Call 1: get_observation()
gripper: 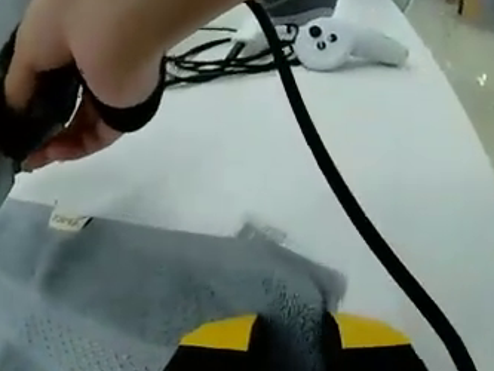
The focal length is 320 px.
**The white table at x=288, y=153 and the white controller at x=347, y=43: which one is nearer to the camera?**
the white table

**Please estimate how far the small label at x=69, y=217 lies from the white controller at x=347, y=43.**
12.5 inches

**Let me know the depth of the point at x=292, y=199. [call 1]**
7.3 inches

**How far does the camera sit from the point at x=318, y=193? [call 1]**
7.3 inches

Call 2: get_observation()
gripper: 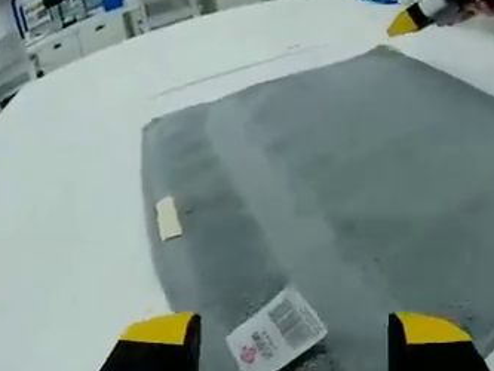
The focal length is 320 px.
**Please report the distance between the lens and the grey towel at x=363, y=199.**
8.3 inches

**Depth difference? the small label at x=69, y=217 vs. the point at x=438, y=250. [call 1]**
2.2 inches

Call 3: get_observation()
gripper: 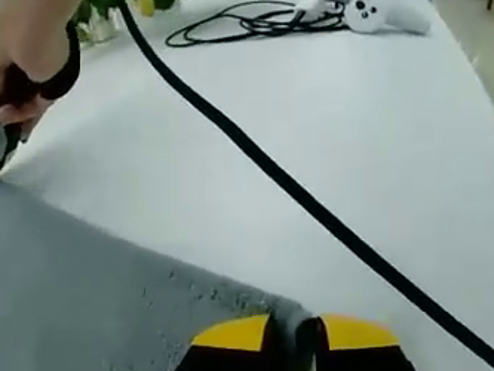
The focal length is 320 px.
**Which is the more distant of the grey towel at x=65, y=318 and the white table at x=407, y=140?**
the white table

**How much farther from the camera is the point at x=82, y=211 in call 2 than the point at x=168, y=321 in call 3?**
5.2 inches

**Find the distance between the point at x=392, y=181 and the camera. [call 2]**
8.5 inches

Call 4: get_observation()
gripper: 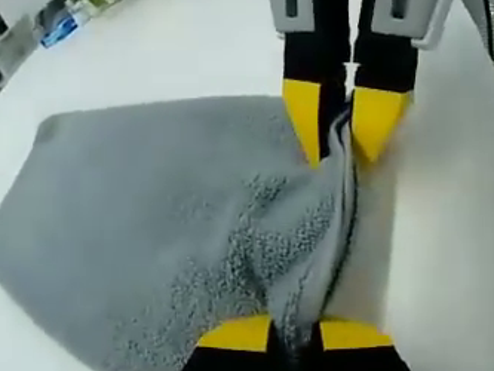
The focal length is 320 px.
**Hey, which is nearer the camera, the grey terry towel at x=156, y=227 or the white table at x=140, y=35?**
the grey terry towel

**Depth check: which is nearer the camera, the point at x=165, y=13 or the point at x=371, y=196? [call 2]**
the point at x=371, y=196

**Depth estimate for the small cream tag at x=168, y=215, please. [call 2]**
9.3 inches

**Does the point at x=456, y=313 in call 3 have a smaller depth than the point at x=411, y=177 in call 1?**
yes

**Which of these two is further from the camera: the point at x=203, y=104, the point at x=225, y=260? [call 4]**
the point at x=203, y=104

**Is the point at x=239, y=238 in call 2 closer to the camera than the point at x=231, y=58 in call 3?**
yes

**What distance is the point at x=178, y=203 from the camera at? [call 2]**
9.6 inches

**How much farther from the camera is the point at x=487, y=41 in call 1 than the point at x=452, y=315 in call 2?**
112.9 inches

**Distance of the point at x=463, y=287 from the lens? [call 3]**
4.6 inches

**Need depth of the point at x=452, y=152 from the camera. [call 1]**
7.8 inches

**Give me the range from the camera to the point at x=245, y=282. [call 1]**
5.6 inches

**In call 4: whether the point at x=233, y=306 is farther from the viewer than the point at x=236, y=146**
no

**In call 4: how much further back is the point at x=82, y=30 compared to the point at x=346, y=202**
20.0 inches

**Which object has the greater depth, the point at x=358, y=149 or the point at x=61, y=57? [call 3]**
the point at x=358, y=149

